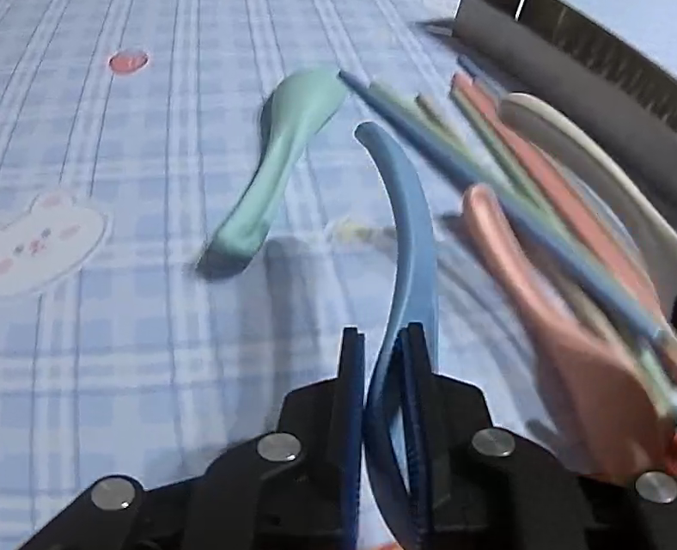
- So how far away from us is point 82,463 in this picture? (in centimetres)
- Approximately 14.7 centimetres
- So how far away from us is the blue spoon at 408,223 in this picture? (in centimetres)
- Approximately 14.1 centimetres
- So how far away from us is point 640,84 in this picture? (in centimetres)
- Approximately 33.0 centimetres
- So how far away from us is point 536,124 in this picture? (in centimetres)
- Approximately 17.8 centimetres
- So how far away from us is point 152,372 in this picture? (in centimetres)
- Approximately 17.1 centimetres
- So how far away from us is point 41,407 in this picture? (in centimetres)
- Approximately 15.5 centimetres
